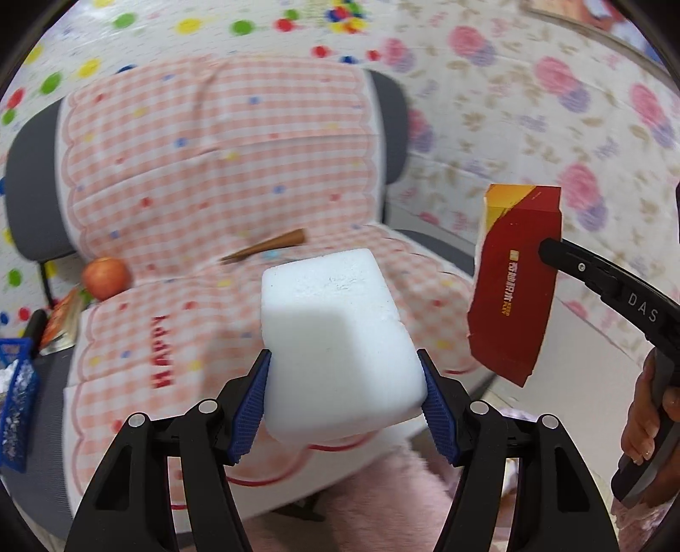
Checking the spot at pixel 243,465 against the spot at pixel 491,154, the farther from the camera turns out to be the spot at pixel 491,154.
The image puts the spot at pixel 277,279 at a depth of 14.5cm.
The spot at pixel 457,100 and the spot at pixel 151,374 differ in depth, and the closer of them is the spot at pixel 151,374.
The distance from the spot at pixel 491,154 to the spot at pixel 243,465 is 74.2cm.
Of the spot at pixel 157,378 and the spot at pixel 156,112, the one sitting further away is the spot at pixel 156,112.
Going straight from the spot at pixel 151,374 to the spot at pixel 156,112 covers 34.4cm.
